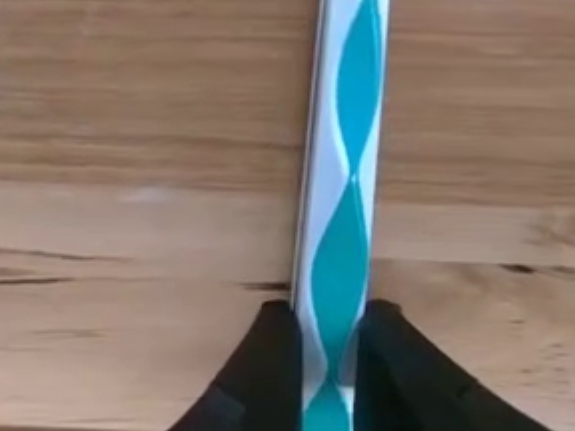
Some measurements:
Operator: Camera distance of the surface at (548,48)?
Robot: The camera is 81 millimeters from the surface at (548,48).
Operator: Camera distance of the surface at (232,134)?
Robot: The camera is 86 millimeters from the surface at (232,134).
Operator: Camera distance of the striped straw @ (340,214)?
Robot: The camera is 90 millimeters from the striped straw @ (340,214).
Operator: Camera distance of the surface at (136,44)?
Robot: The camera is 79 millimeters from the surface at (136,44).
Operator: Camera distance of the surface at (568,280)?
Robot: The camera is 101 millimeters from the surface at (568,280).
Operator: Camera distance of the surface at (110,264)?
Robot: The camera is 95 millimeters from the surface at (110,264).
